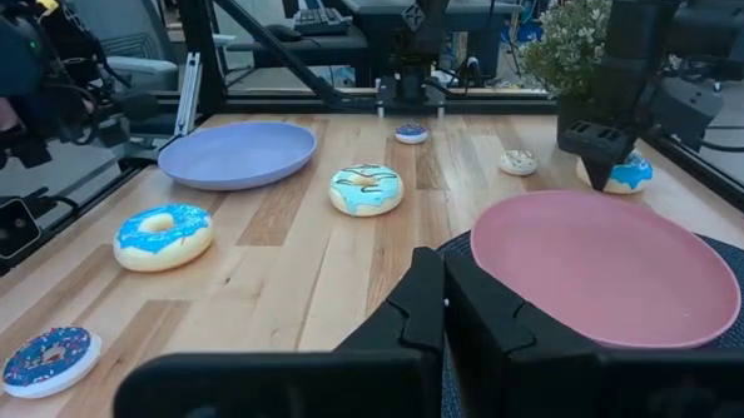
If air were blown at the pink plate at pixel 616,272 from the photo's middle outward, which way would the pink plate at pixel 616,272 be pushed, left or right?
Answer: right
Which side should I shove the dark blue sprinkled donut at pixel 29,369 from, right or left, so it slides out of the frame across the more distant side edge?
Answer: left
